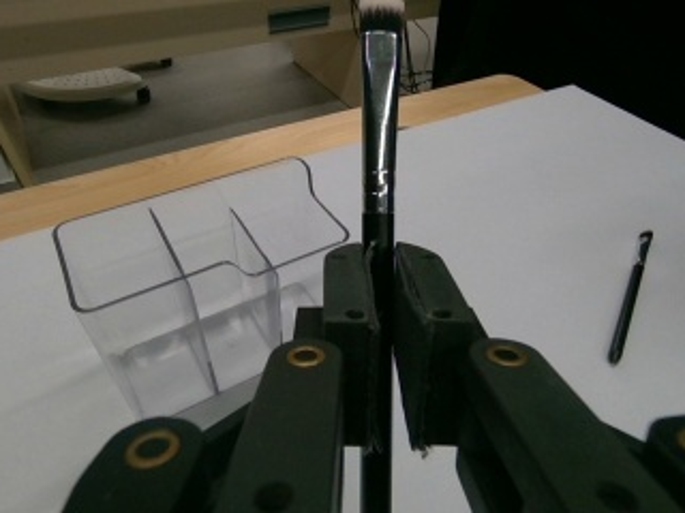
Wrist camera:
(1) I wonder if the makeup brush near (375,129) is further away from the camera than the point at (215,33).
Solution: no
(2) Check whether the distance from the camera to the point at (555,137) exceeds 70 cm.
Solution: no
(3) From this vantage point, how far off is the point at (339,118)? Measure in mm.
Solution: 537 mm
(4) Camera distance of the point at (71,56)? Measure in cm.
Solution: 117.0 cm
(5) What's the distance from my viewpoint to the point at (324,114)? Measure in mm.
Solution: 1740 mm
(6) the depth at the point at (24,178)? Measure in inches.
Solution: 49.9 in
